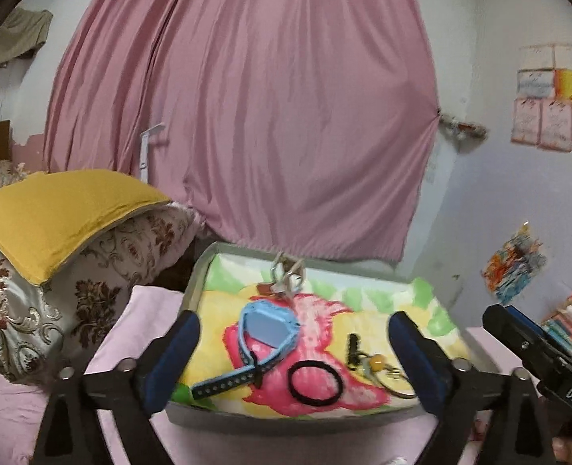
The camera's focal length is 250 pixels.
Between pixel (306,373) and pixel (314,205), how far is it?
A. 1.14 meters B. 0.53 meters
A

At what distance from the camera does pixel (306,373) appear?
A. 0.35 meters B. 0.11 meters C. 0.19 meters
C

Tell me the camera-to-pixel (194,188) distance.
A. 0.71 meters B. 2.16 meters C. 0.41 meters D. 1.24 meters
D

